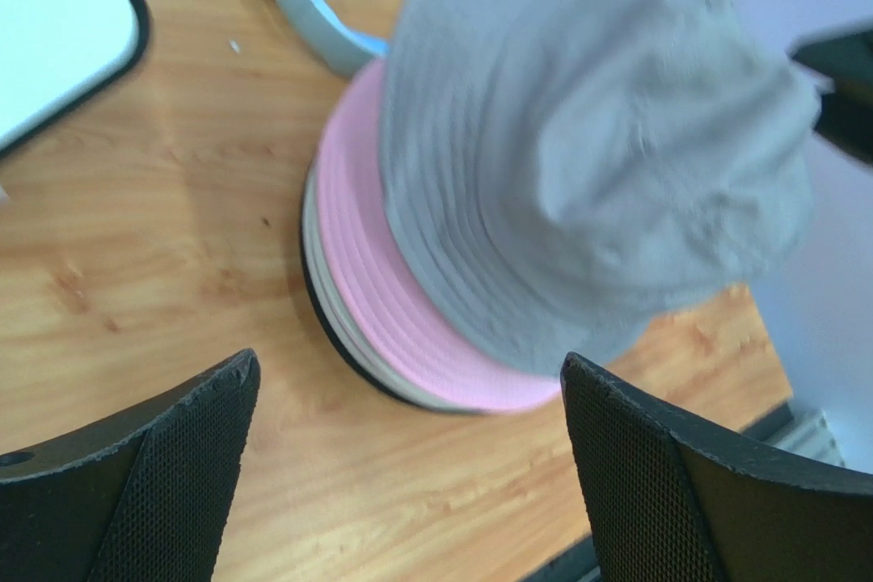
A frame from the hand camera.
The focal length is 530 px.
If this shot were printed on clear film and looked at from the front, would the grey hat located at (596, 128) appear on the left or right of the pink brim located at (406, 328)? right
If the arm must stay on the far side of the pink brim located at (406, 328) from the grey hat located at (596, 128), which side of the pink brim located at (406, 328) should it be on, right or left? left
